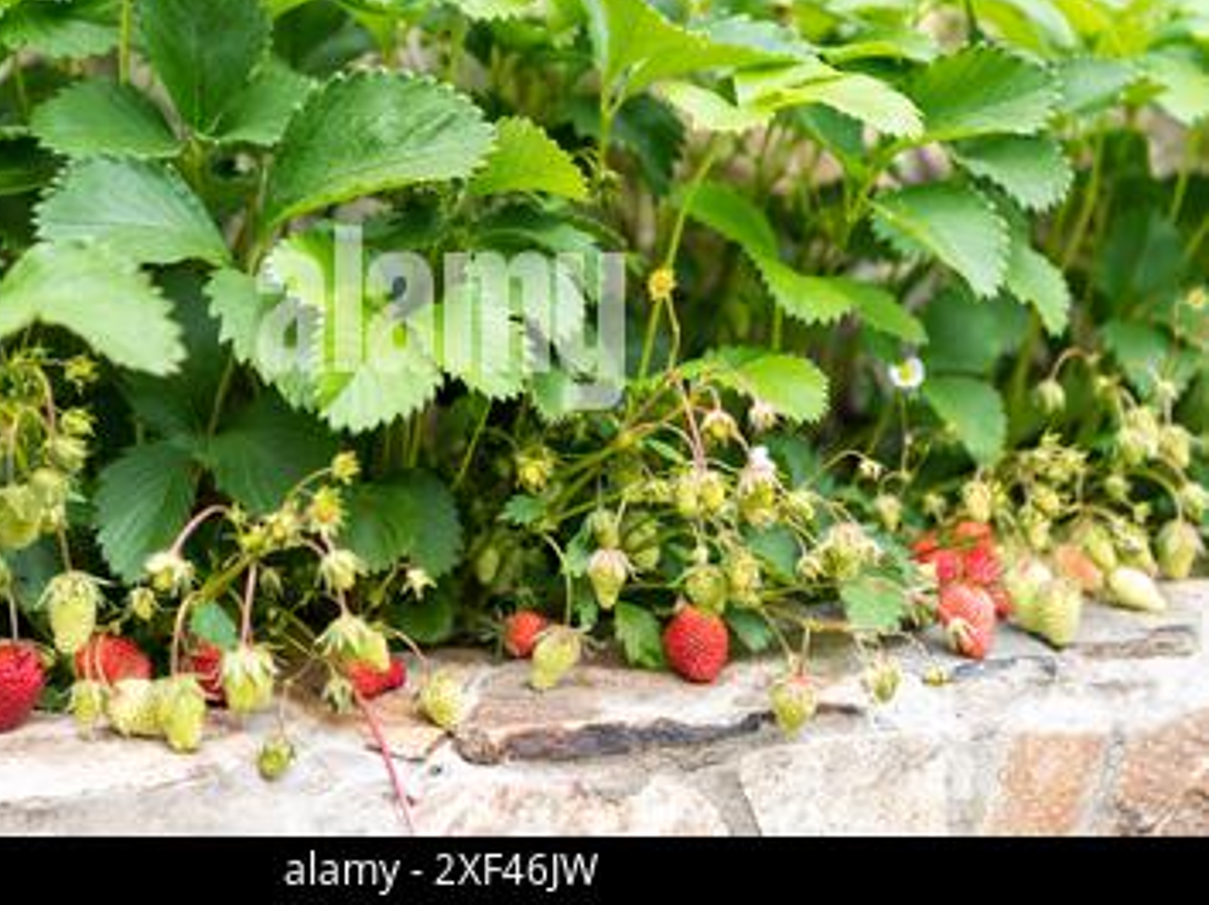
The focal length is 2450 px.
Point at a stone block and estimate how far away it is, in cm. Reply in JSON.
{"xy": [852, 787], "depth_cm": 105.4}
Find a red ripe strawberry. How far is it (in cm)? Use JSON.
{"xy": [5, 684], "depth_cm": 98.0}
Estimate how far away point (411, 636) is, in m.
1.092
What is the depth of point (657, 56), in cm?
108.1
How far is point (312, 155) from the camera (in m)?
1.006
